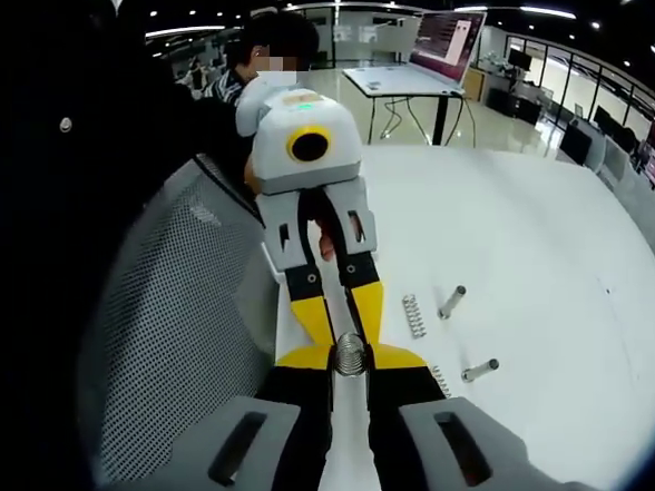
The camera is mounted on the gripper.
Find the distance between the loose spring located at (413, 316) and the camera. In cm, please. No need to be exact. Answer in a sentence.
It's roughly 25 cm from the lens.
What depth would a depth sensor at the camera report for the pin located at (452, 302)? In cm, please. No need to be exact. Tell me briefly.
Maybe 22 cm.
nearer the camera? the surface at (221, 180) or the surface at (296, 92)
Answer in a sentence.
The closer one is the surface at (296, 92).
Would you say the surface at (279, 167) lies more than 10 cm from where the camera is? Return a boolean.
True
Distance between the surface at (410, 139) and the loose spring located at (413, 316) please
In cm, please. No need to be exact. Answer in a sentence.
My estimate is 218 cm.
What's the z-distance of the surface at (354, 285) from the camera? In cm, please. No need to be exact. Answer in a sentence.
The camera is 15 cm from the surface at (354, 285).
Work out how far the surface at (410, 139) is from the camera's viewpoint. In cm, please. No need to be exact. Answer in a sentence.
I'd estimate 200 cm.
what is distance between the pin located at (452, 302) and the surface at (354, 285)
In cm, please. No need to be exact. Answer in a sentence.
That's roughly 13 cm.
